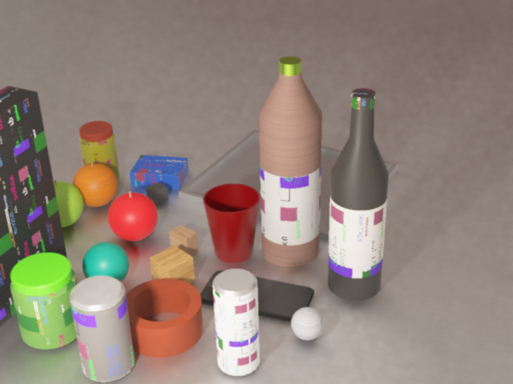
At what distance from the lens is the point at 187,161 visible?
4.721ft

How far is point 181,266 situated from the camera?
45.00 inches

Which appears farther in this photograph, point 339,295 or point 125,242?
point 125,242

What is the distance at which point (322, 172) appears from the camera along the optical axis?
4.708ft

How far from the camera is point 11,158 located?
104.9 centimetres

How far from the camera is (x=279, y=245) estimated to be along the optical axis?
1186 millimetres

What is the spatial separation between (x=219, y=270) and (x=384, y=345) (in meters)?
0.27

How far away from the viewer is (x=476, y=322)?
1085 millimetres

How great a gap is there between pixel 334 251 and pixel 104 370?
1.133 feet

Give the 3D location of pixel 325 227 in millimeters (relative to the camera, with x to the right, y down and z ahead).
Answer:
(109, 57, 1284)

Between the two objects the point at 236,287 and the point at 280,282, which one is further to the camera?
the point at 280,282

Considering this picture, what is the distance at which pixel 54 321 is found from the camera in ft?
3.38

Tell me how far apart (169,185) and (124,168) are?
0.390ft

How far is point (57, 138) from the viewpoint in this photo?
1578 mm

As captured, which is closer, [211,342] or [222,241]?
[211,342]

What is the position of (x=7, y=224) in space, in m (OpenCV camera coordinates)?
(-0.330, 0.043, 1.069)

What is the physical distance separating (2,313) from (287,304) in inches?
15.32
